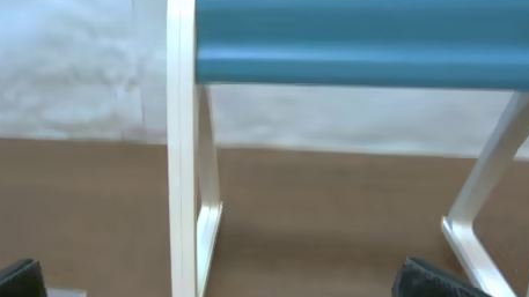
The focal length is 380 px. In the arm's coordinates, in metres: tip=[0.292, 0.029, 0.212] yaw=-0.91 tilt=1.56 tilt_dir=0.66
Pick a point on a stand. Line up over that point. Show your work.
Stand: pixel (372, 34)
Going straight down, the gripper lands: below the picture
Offset right in the picture: about 0.104 m
Offset up in the picture: about 0.201 m
Picture right, in the arm's axes = (cos(yaw), sin(yaw)) = (cos(-0.91), sin(-0.91)) = (0.614, -0.790)
Picture up, in the arm's axes = (-sin(yaw), cos(yaw)) = (0.790, 0.614)
Move = offset right * picture right + offset up * picture up = 0.104 * (0.614, -0.790) + 0.201 * (0.790, 0.614) = (0.223, 0.041) m
New position = tip + move = (0.292, 0.029) + (0.223, 0.041) = (0.515, 0.070) m
Distance to move = sqrt(0.223^2 + 0.041^2) = 0.227 m
Lined up already (within 0.02 m)? 0.227 >= 0.02, so no
